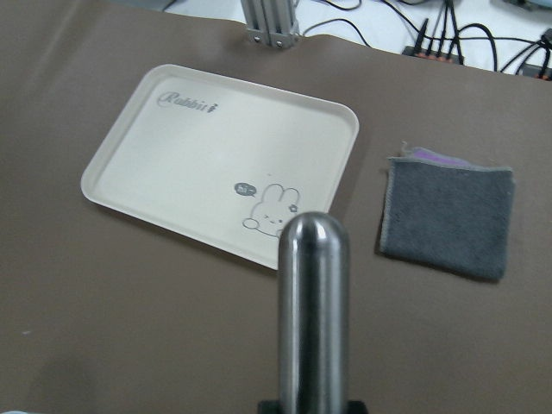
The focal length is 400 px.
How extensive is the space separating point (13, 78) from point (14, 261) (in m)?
0.308

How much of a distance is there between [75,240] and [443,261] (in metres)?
0.418

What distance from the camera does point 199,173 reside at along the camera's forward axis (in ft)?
1.615

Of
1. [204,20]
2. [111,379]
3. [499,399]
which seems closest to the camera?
[499,399]

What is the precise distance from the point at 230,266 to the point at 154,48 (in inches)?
14.31

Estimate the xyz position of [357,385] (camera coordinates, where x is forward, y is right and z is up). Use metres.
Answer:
(0.372, 0.075, -0.168)

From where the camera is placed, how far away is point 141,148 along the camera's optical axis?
521 millimetres

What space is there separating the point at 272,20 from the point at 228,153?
18.5 centimetres

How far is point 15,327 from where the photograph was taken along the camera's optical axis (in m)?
0.445

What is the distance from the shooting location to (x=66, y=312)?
44.3 centimetres

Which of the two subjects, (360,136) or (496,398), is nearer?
(496,398)

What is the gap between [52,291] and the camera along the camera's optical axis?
456mm

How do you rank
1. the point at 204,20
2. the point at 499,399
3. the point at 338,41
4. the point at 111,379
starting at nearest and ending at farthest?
the point at 499,399, the point at 111,379, the point at 338,41, the point at 204,20

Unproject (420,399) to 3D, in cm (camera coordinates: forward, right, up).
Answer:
(36.0, 13.0, -17.6)

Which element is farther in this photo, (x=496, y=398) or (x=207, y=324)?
(x=207, y=324)

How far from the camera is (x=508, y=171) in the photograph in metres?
0.423

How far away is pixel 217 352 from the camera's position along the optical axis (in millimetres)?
403

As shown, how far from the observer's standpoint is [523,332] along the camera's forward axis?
1.216 feet

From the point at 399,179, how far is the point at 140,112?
13.91 inches

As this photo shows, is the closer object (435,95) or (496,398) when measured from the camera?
(496,398)

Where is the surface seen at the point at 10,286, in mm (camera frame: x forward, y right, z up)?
(467, -313, -95)

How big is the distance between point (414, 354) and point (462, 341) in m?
0.047

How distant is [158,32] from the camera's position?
1.991 feet
